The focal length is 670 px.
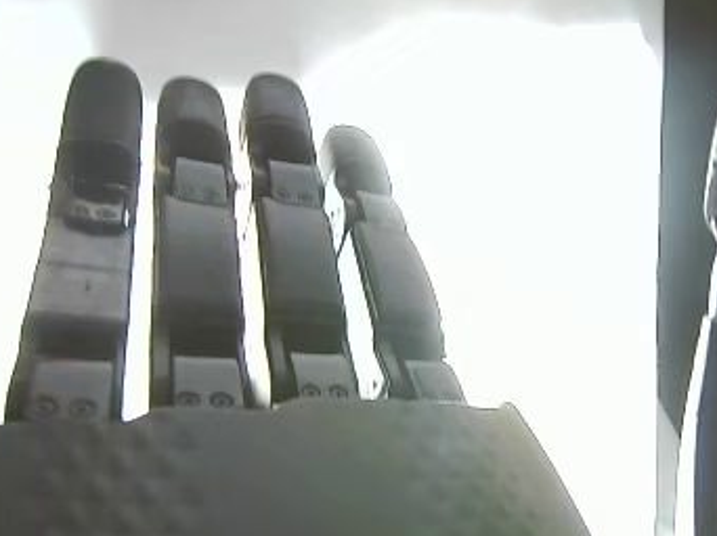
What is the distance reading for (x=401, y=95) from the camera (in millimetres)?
459

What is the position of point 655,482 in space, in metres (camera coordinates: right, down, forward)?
(0.297, 0.215, 0.618)

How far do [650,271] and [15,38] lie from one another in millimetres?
494

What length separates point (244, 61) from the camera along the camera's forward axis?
1.367 feet

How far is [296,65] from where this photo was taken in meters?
0.429

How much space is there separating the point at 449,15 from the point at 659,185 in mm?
238

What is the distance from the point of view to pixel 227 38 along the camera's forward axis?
411 millimetres

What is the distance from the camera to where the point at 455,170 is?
481 millimetres

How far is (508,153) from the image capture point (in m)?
0.496

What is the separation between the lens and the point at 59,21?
370mm

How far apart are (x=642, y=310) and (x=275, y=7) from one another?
392mm

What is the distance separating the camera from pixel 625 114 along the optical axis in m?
0.531

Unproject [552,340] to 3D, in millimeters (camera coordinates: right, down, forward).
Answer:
(162, 60, 540)

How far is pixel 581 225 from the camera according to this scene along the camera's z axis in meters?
0.531

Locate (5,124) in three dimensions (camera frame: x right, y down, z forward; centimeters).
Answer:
(-17.8, -7.2, 36.6)

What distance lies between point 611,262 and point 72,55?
0.417m

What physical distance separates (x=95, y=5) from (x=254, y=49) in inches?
3.41

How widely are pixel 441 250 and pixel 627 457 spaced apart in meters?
0.299
